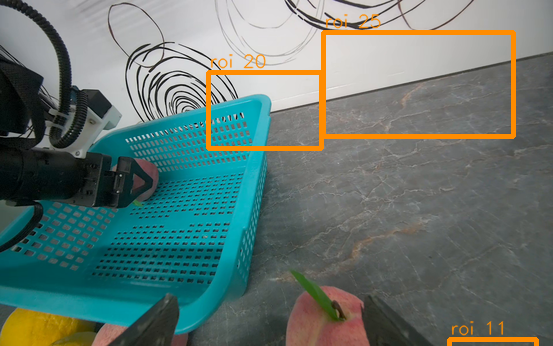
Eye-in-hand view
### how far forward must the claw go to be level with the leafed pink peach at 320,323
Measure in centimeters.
roughly 1.2 centimeters

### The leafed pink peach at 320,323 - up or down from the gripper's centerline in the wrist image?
down

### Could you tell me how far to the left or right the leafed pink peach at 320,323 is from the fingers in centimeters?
3.3 centimeters to the right

